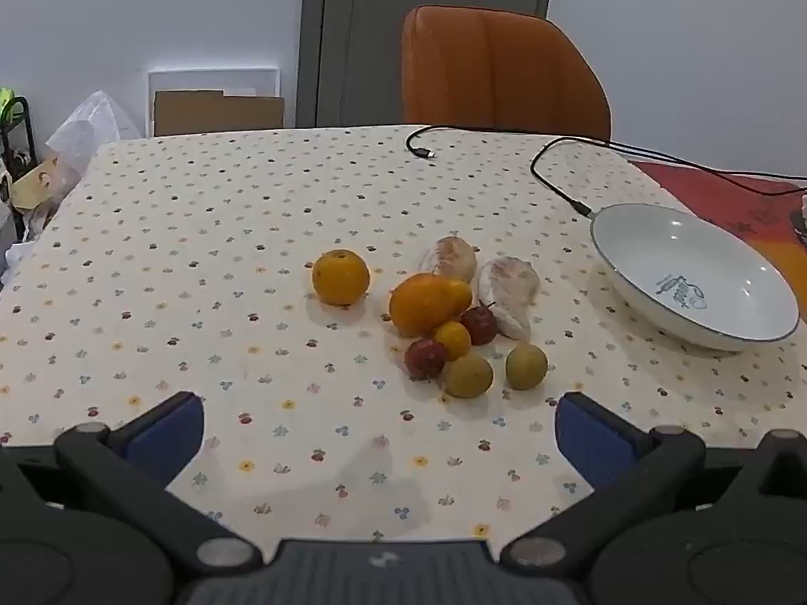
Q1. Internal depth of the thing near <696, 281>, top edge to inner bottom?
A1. 3 cm

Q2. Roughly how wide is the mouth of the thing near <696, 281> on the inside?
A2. 20 cm

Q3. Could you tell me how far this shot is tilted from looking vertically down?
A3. 53 deg

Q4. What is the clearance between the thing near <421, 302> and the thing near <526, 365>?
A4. 5 cm

